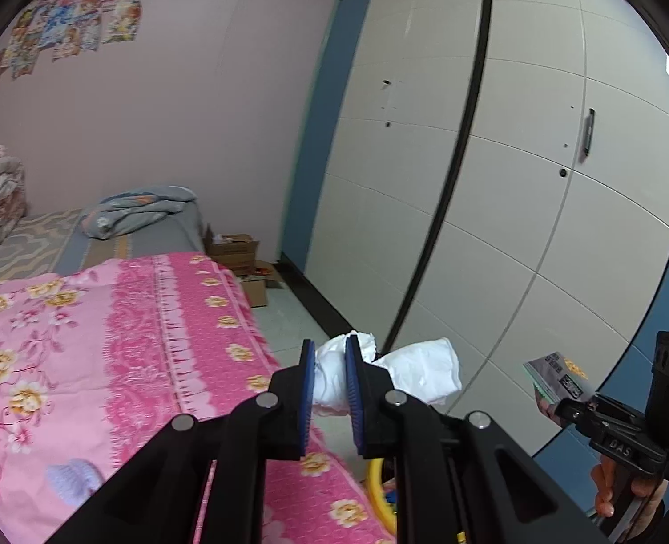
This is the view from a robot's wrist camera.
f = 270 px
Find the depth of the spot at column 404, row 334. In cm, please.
104.6 centimetres
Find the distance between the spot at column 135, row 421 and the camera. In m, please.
0.276 metres
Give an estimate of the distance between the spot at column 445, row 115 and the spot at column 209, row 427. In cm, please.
103.5 centimetres
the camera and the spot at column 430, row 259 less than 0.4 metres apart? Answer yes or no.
no
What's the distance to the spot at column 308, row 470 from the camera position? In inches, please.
12.1 inches
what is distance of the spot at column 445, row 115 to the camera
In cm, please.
79.2 centimetres
